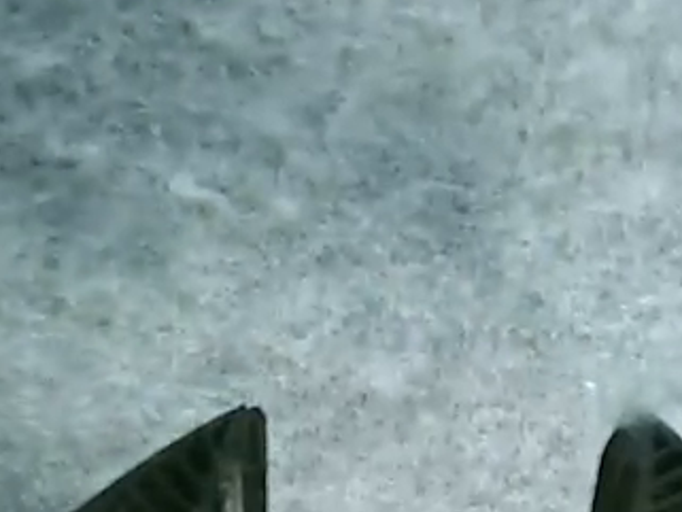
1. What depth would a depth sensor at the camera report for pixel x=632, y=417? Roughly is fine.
16 centimetres
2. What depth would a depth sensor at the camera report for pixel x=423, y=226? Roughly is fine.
14 centimetres
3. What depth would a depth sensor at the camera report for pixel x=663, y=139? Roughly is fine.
14 centimetres
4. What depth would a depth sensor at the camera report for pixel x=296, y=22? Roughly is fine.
14 centimetres
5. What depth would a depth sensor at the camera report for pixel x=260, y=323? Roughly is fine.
15 centimetres
